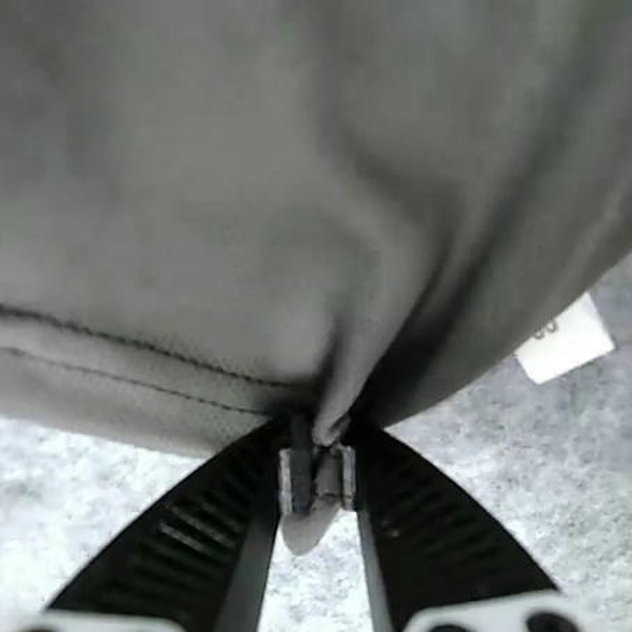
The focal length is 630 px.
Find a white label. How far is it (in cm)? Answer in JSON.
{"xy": [567, 338], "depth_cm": 11.3}
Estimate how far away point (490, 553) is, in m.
0.09
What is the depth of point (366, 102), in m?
0.09
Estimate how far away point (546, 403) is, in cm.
12.9
